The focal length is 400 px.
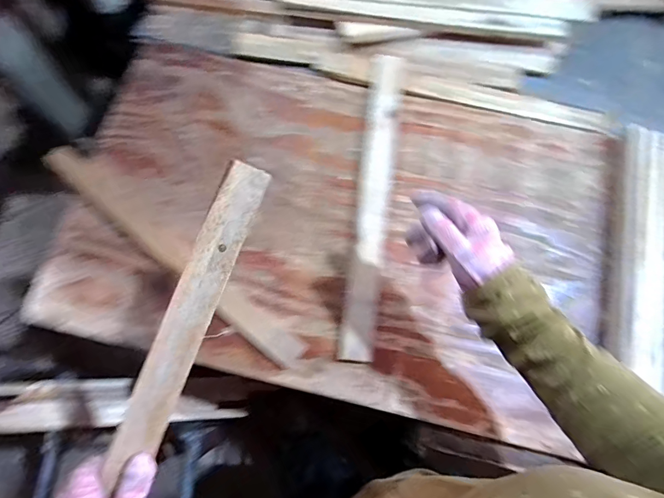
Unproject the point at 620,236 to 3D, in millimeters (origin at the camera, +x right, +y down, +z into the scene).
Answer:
(425, -19, 597)

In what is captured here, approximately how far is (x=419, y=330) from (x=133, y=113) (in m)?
0.581

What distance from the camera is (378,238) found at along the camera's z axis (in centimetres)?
60.4

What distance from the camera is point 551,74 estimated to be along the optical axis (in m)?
0.697

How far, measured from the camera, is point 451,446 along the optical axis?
1.845 ft

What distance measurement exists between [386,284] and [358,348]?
10.0 cm

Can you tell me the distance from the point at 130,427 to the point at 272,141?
0.462 metres

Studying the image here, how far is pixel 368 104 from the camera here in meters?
0.655

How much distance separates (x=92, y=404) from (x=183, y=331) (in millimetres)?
542

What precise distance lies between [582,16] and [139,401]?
0.924m

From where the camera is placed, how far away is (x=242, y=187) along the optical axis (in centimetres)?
36.3

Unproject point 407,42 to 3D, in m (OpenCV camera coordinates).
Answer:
(0.129, -0.350, 0.681)

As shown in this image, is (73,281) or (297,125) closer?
(73,281)

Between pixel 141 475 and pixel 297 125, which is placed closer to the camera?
pixel 141 475

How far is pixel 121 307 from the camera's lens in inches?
22.94

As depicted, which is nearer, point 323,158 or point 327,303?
point 327,303

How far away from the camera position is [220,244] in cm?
36.5

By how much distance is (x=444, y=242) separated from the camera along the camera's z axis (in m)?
0.402

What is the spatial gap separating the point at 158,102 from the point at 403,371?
0.585m

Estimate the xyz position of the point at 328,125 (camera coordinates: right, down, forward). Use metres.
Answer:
(-0.006, -0.205, 0.664)

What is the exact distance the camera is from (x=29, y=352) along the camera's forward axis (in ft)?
2.538
